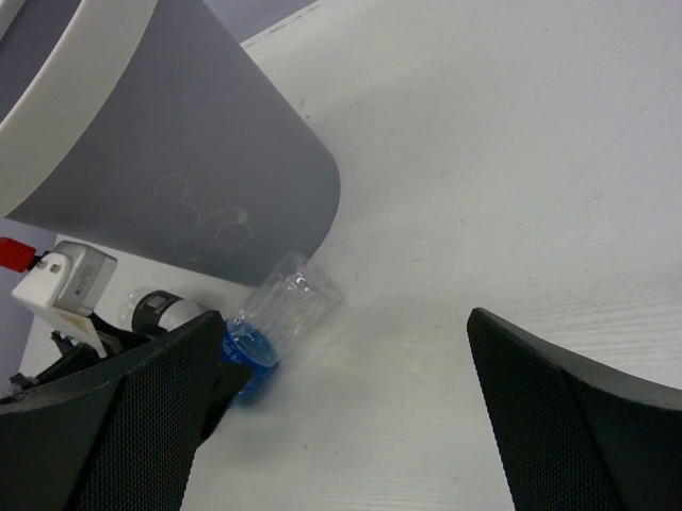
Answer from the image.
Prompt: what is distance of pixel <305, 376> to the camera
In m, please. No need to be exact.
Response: 0.40 m or so.

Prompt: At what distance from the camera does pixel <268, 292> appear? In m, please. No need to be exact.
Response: Roughly 0.39 m from the viewpoint.

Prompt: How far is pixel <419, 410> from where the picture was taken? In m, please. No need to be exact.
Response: It's 0.33 m away.

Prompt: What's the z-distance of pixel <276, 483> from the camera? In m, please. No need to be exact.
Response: The camera is 0.38 m from pixel <276, 483>.

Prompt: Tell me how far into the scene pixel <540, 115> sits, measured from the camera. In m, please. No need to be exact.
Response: Close to 0.36 m.

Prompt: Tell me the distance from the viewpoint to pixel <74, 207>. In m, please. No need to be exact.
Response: Somewhere near 0.25 m.

